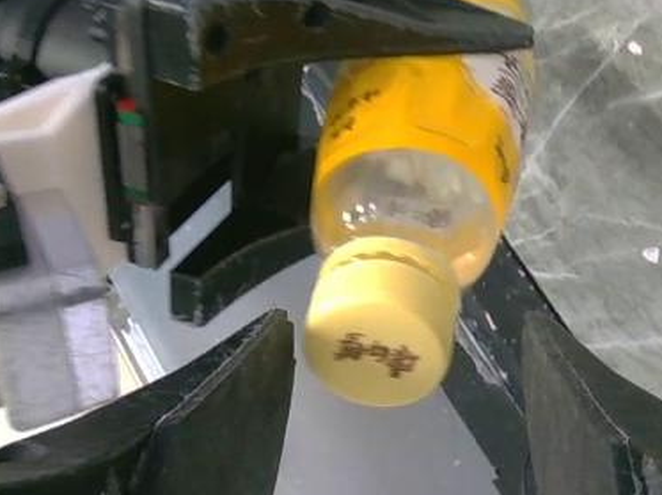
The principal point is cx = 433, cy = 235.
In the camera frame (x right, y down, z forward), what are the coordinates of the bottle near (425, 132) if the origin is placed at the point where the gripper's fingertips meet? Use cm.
[0.4, -4.4, 2.2]
